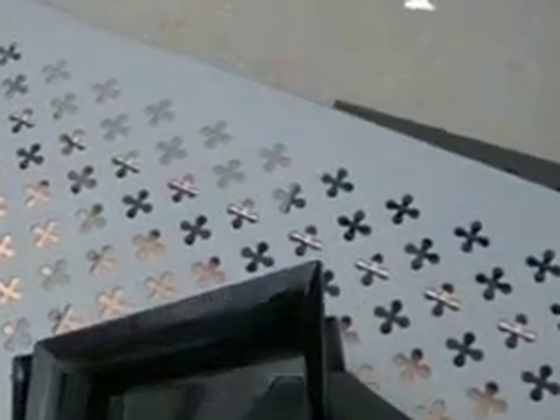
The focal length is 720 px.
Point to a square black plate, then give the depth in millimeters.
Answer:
(178,410), 124 millimeters

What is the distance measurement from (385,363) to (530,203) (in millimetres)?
48

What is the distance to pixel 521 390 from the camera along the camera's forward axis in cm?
14.3

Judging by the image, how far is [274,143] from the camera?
173 mm

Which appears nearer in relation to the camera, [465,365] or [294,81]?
[465,365]

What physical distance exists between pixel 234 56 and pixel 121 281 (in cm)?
133.4

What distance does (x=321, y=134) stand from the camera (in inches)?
6.82

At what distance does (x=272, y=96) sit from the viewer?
0.18 meters

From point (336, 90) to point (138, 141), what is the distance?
1244 millimetres

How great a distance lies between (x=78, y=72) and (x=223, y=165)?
4.9cm

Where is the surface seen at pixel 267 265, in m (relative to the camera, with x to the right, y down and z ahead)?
(-0.003, 0.013, 0.159)

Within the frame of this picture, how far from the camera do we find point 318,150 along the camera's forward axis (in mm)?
171

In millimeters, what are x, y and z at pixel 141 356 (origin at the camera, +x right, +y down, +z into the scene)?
(-25, 26, 125)

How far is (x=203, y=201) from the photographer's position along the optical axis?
167mm

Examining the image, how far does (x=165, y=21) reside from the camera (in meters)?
1.51

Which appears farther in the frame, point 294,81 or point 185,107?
point 294,81

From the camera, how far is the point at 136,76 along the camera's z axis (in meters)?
0.18

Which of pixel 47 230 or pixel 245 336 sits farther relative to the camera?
pixel 47 230
